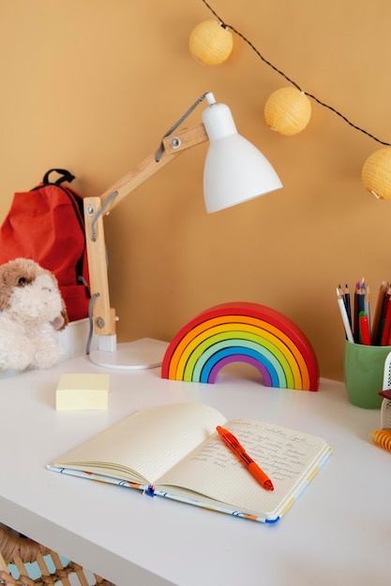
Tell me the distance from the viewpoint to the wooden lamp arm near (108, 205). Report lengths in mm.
Approx. 1484 millimeters
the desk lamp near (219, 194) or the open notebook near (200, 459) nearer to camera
The open notebook
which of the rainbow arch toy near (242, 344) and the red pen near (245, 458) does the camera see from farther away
The rainbow arch toy
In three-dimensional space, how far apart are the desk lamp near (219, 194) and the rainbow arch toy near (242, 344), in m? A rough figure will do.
Approx. 0.23 meters
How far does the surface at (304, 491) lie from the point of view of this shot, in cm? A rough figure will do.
Approx. 107 centimeters
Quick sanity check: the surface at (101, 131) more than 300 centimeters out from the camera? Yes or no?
No
